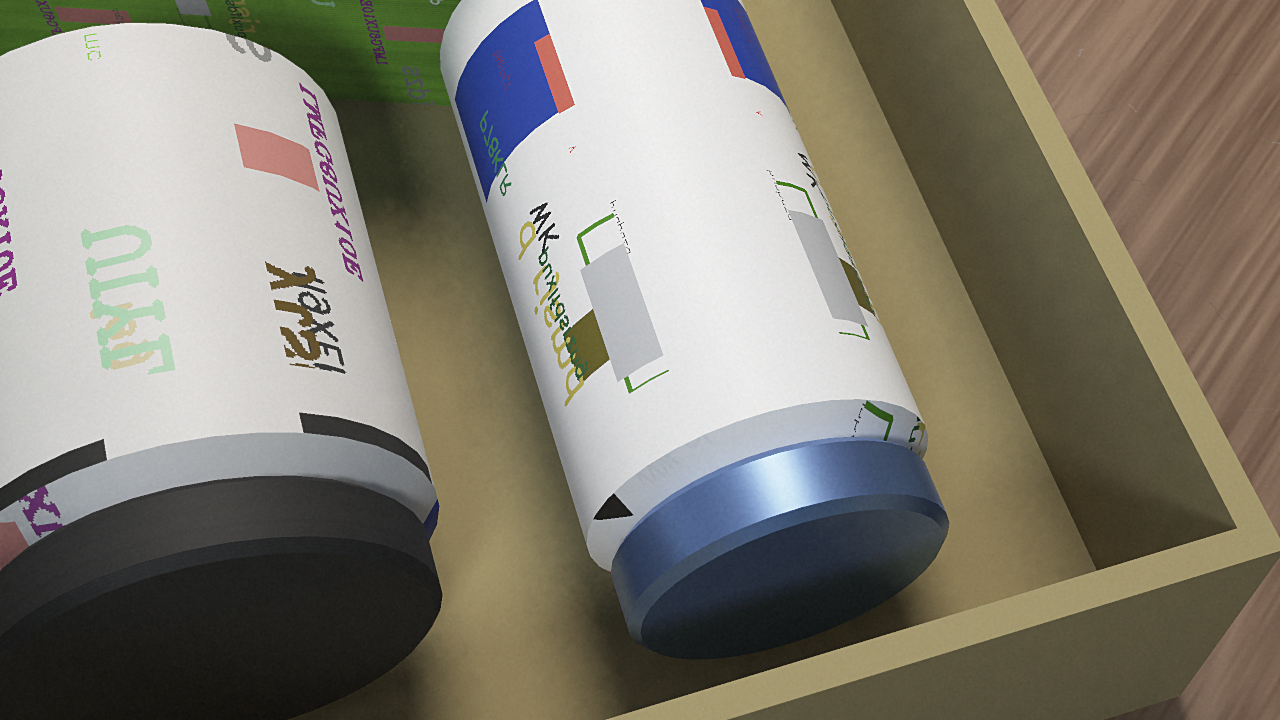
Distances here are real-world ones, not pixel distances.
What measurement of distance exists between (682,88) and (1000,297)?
0.086m

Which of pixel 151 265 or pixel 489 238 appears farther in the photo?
pixel 489 238

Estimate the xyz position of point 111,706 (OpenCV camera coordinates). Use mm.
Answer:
(-97, 63, 313)

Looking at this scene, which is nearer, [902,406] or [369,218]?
[902,406]

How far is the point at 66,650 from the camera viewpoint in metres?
0.288

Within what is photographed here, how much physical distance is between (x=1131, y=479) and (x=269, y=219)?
0.553ft

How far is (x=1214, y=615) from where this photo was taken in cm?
30.3

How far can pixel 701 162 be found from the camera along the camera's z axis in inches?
12.97

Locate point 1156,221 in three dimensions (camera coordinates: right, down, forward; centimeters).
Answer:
(12.2, -3.3, 40.3)

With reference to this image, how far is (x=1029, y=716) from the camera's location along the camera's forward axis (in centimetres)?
32.6

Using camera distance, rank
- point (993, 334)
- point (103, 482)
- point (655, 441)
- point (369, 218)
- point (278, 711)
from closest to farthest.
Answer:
point (103, 482) → point (655, 441) → point (278, 711) → point (993, 334) → point (369, 218)

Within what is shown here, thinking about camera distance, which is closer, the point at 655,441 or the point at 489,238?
the point at 655,441

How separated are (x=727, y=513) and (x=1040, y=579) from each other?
0.305 ft

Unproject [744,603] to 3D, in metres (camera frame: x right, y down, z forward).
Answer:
(0.020, 0.046, 0.321)

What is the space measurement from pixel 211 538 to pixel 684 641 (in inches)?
3.81

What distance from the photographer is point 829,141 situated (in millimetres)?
415

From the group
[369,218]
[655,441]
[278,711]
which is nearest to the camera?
[655,441]

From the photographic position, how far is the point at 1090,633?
0.952 ft

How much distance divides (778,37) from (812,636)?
15.9cm

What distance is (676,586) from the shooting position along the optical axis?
0.304m

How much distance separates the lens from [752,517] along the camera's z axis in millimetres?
296

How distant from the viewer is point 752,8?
43.7 centimetres

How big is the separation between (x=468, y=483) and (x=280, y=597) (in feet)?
0.275
